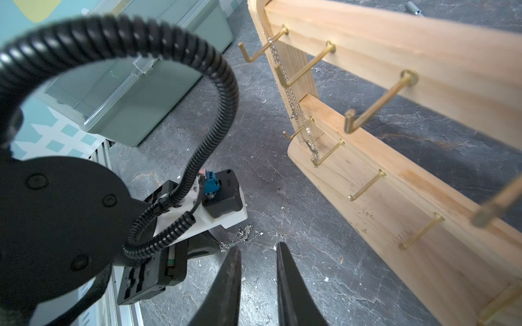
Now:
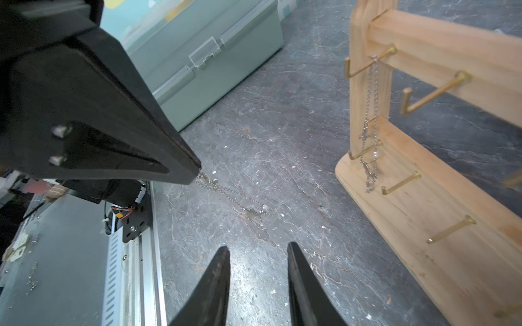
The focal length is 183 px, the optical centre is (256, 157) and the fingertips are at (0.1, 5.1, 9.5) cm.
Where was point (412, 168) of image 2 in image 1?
[337, 136]
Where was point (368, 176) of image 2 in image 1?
[312, 152]
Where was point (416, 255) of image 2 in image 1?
[359, 215]
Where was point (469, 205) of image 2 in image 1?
[378, 159]
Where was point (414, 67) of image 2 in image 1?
[303, 43]
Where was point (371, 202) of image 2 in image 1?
[319, 176]
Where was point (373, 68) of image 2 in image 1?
[272, 49]
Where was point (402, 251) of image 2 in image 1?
[348, 214]
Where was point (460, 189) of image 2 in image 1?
[371, 147]
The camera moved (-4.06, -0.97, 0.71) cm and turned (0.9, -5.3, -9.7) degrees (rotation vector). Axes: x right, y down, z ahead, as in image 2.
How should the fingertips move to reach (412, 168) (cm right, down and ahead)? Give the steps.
In image 1: (337, 136)
Lens distortion: small
Without the rotation = (337, 136) rotated by (-0.9, 5.3, 9.7) degrees = (360, 154)
Parallax in x = 360 - 412 = -52 px
Pixels from centre = 360 - 256 = 104 px
Depth = (focal length × move right - pixels from centre × move ahead) / parallax = (183 × (-4.06) - 104 × 0.71) / (-52) = (-742.98 - 73.84) / (-52) = -816.82 / (-52) = 15.7 cm
Right of the camera = (x - centre x) × depth / focal length = (412 - 256) × 15.7 / 183 = 13.4 cm
Down from the camera = (y - centre y) × depth / focal length = (168 - 157) × 15.7 / 183 = 0.9 cm
Offset = (right, down, depth) - fingertips = (13.4, 0.9, 15.7) - (0.1, 5.1, 9.5) = (13.3, -4.2, 6.2) cm
Between the fingers? no
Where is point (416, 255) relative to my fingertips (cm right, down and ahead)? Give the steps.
In image 1: (359, 215)
Lens distortion: small
Without the rotation = (359, 215) rotated by (-0.9, 5.3, 9.7) degrees = (371, 241)
Parallax in x = 371 - 416 = -45 px
Pixels from centre = 371 - 256 = 115 px
Depth = (focal length × move right - pixels from centre × move ahead) / parallax = (183 × (-4.06) - 115 × 0.71) / (-45) = (-742.98 - 81.65) / (-45) = -824.63 / (-45) = 18.3 cm
Right of the camera ≈ 16.1 cm
Down from the camera ≈ 9.2 cm
Offset = (right, down, depth) - fingertips = (16.1, 9.2, 18.3) - (0.1, 5.1, 9.5) = (16.0, 4.1, 8.8) cm
Between the fingers? no
